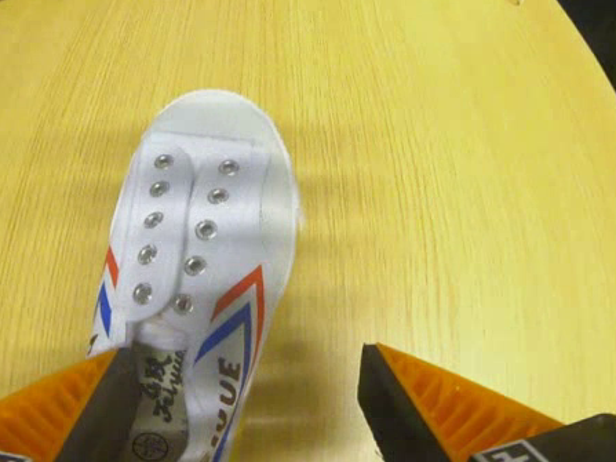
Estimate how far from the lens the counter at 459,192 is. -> 25.7 centimeters
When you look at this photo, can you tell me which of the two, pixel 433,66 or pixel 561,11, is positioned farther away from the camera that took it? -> pixel 561,11
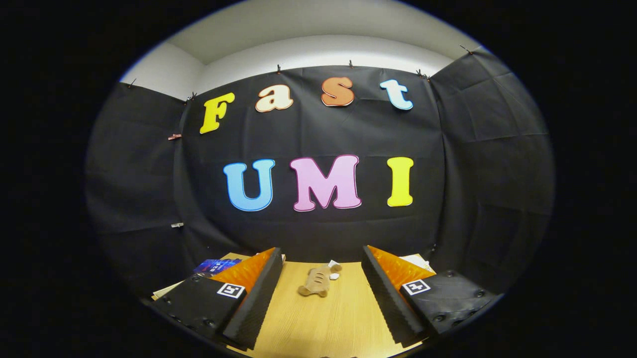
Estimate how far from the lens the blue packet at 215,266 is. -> 60.9 centimeters
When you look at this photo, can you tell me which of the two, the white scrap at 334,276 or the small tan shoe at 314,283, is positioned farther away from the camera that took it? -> the white scrap
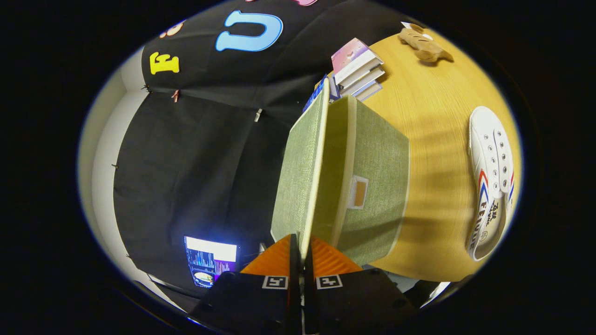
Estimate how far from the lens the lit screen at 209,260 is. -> 66.1 centimeters
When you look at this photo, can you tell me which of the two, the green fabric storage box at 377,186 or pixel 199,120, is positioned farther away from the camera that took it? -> pixel 199,120
